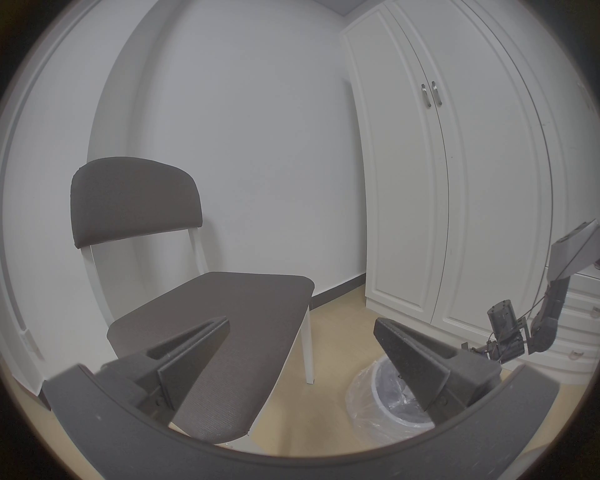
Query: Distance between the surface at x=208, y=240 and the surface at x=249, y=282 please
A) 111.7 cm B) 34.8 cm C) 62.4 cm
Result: B) 34.8 cm
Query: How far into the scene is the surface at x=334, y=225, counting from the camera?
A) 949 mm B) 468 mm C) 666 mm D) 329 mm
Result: A) 949 mm
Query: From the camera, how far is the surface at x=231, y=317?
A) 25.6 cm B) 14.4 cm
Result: A) 25.6 cm
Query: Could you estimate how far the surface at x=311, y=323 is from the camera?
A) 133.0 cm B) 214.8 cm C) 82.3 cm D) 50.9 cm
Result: C) 82.3 cm
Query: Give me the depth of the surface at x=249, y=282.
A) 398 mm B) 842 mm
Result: A) 398 mm
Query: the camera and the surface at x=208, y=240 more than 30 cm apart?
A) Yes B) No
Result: A) Yes
